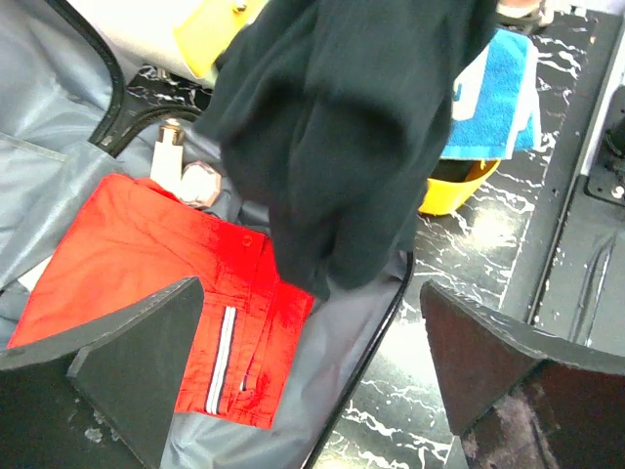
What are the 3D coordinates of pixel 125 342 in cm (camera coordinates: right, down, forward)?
(-4.5, 2.5, 9.0)

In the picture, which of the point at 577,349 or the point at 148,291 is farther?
the point at 148,291

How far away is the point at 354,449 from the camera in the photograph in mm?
441

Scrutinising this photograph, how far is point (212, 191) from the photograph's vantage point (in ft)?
1.775

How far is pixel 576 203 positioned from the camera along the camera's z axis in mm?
517

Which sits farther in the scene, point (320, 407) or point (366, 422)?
point (366, 422)

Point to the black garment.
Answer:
(342, 127)

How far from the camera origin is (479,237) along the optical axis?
0.516m

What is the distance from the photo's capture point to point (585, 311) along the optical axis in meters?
0.468

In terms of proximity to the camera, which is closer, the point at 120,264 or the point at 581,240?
the point at 120,264

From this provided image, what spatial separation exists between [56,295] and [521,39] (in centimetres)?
62.8

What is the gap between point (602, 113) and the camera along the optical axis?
56.3cm

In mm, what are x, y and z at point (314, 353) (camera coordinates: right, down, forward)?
(1, 136, 450)

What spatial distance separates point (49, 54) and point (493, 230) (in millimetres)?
619

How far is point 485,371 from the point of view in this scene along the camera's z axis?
3.72 inches

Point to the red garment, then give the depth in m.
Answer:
[146, 264], 0.455 m

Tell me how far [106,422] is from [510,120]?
46.0 cm

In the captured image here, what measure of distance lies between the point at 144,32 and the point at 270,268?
359 mm

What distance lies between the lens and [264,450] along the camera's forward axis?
0.422 metres

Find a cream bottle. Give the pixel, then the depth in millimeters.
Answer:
(168, 156), 511 millimeters
